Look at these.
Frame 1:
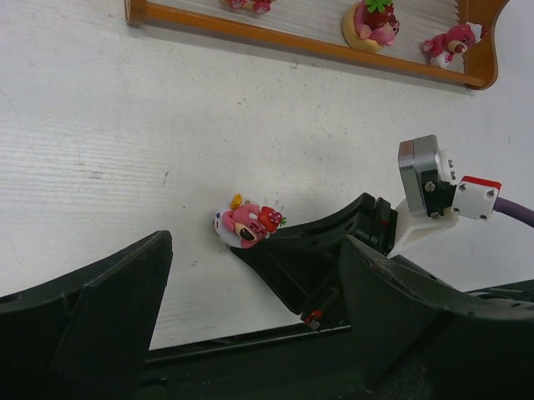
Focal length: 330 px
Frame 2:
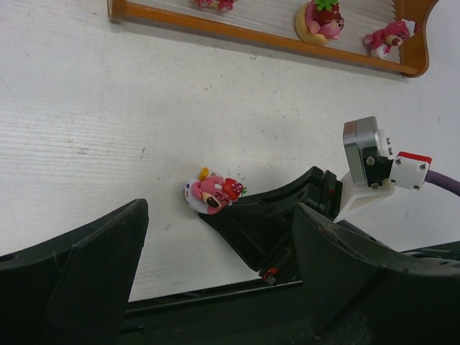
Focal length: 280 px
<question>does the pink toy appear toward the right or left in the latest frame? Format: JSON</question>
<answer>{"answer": "right"}</answer>
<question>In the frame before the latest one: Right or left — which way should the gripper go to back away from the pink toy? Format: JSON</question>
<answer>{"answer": "left"}</answer>
